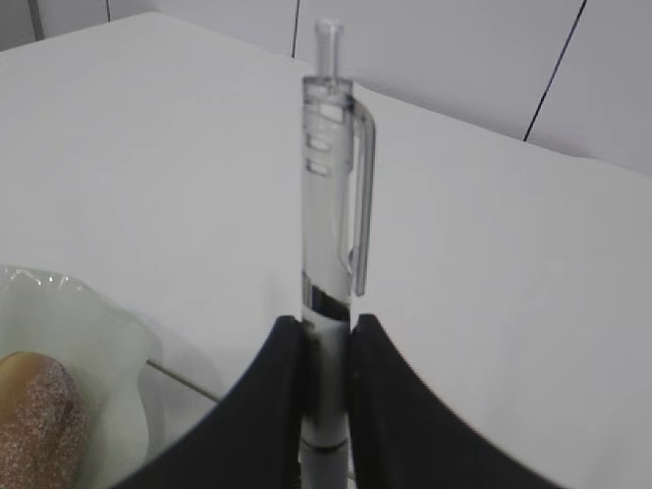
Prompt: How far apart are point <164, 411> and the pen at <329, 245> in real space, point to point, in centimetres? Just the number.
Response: 27.2

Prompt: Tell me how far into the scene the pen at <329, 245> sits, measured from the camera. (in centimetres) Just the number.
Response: 10.4

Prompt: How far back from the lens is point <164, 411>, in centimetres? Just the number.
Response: 32.6

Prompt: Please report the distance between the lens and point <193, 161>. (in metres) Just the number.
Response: 0.561

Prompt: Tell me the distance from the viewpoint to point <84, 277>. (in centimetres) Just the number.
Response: 40.5

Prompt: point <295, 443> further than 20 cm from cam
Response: No

